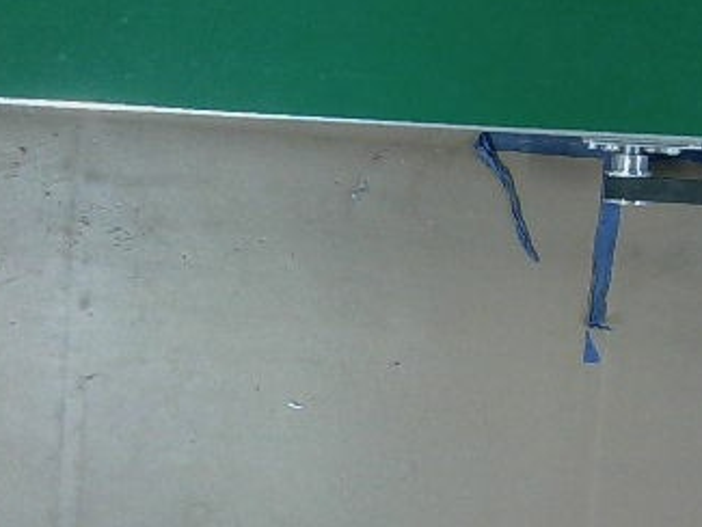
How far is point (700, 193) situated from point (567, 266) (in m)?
0.084

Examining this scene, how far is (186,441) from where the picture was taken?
0.498m

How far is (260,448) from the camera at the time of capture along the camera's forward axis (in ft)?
1.620

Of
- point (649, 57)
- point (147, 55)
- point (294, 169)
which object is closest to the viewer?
point (649, 57)

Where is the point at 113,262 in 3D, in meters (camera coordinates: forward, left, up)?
(0.494, 0.112, 0.001)

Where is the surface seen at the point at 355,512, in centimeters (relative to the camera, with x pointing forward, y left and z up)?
(49.1, -0.2, -12.1)

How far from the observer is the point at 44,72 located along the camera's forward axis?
16.35 inches

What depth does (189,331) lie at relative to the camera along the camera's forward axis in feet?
1.616

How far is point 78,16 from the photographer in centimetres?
41.2

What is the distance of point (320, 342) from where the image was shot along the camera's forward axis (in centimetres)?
48.5

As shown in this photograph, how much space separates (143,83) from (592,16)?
0.591 ft

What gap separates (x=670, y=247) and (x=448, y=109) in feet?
0.456

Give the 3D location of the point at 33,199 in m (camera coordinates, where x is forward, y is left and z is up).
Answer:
(0.495, 0.149, 0.030)

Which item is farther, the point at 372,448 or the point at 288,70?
the point at 372,448

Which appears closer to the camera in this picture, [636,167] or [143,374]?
[636,167]

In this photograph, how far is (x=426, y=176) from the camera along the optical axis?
471mm

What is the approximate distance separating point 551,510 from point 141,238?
0.773 ft

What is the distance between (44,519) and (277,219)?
0.615 ft

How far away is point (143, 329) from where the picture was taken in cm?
49.5

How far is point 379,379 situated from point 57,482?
0.165 metres

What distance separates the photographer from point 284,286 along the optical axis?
1.590ft

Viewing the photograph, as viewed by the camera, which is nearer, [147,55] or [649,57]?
[649,57]

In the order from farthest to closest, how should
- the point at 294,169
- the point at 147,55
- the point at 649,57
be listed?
the point at 294,169 > the point at 147,55 > the point at 649,57
